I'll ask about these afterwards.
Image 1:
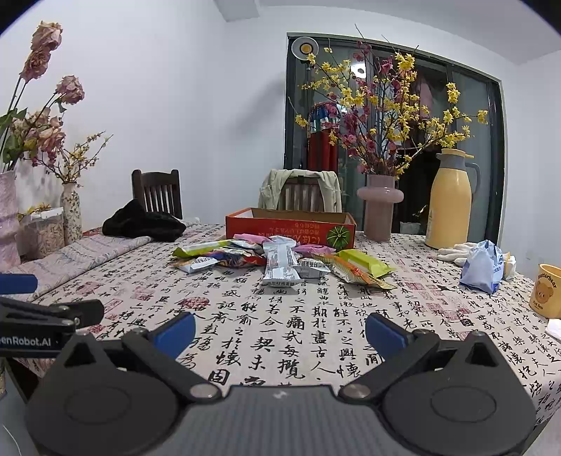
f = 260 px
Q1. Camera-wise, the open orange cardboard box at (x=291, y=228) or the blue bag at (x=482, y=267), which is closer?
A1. The blue bag

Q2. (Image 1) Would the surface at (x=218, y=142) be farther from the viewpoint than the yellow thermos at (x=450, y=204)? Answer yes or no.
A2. Yes

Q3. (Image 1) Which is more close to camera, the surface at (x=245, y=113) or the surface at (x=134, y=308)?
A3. The surface at (x=134, y=308)

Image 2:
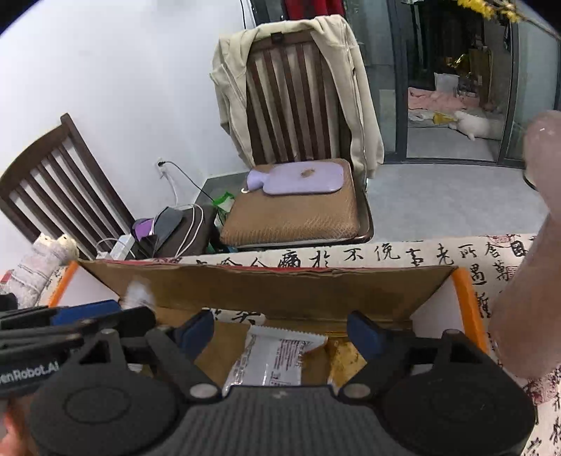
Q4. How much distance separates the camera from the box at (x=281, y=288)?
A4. 0.159 m

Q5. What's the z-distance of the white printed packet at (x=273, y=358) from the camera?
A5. 0.156 m

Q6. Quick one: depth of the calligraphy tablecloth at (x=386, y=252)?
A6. 0.221 m

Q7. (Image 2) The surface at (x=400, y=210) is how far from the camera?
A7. 1.251 m

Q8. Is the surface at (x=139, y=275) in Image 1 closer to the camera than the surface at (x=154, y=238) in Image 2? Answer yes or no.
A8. Yes

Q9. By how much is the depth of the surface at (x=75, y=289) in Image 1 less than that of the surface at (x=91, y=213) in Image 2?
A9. 0.387 m

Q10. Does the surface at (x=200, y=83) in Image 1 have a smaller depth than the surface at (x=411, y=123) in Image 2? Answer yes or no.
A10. Yes

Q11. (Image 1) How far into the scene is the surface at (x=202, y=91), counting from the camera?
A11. 1.580 m

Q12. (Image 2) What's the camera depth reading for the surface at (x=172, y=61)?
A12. 1.030 m

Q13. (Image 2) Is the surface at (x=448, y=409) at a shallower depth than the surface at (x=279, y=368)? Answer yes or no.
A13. Yes

